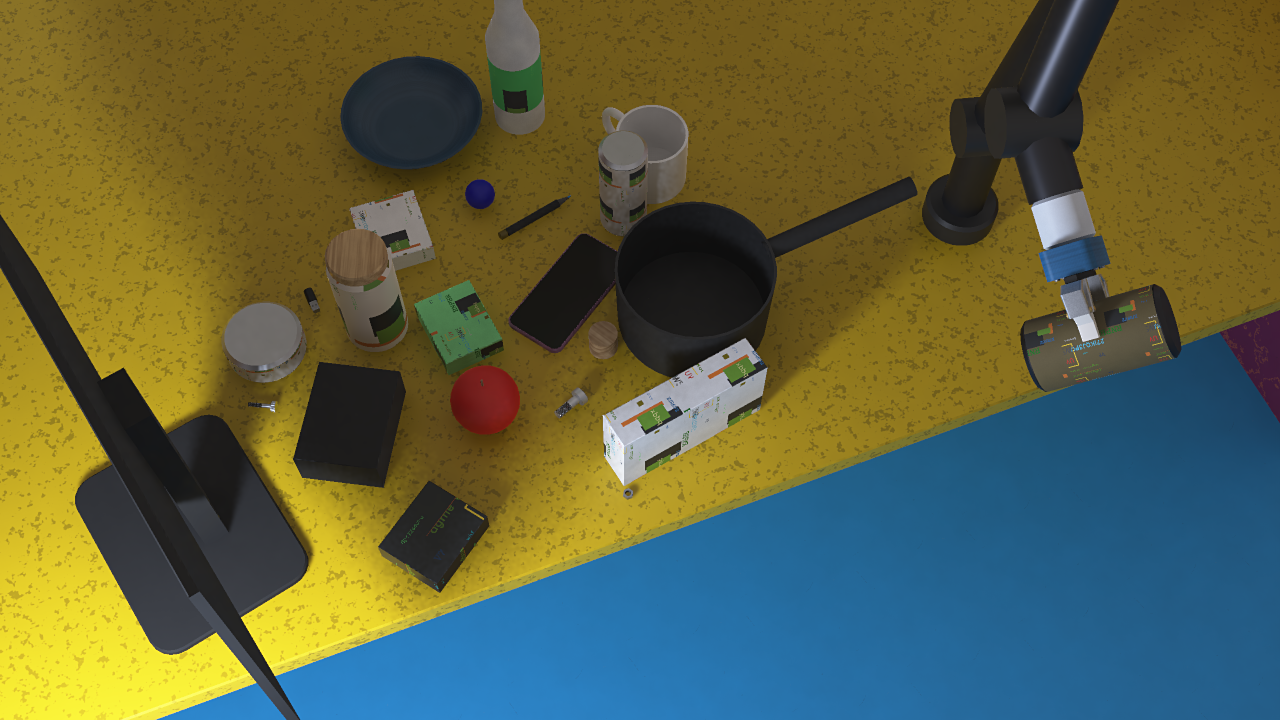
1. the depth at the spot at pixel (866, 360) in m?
about 1.57 m
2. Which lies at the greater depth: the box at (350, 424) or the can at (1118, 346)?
the box
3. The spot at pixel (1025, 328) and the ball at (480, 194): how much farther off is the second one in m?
about 0.36 m
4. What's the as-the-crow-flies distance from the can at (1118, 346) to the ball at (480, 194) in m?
about 0.73 m
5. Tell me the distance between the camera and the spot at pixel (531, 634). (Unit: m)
about 2.07 m
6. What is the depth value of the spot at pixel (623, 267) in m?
about 1.56 m
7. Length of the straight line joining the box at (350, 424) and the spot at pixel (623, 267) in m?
about 0.33 m
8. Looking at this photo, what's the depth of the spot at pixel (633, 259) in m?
about 1.58 m
